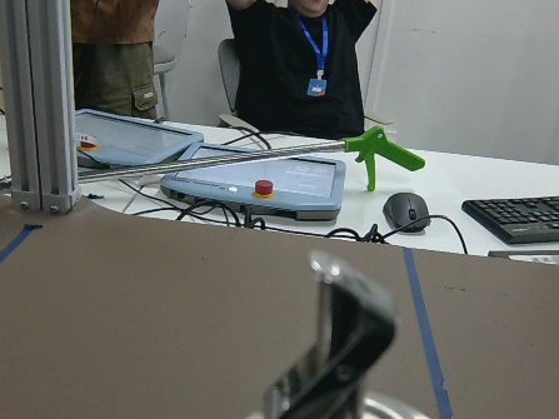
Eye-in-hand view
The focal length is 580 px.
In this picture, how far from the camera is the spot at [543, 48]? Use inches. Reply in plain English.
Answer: Relative to the camera, the spot at [543, 48] sits at a depth of 92.7 inches.
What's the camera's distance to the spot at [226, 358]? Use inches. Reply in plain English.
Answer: The distance between the camera and the spot at [226, 358] comes out to 17.7 inches.
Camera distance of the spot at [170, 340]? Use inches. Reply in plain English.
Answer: The spot at [170, 340] is at a depth of 18.2 inches.
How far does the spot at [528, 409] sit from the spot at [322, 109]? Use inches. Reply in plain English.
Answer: A string stretched from the spot at [322, 109] to the spot at [528, 409] would measure 57.6 inches.
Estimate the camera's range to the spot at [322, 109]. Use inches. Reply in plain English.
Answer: The picture puts the spot at [322, 109] at a depth of 71.5 inches.
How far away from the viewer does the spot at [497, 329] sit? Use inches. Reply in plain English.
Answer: The spot at [497, 329] is at a depth of 20.5 inches.
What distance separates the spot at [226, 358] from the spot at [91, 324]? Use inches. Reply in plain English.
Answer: A string stretched from the spot at [226, 358] to the spot at [91, 324] would measure 4.6 inches.
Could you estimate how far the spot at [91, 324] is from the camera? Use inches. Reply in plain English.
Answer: The range from the camera to the spot at [91, 324] is 18.5 inches.
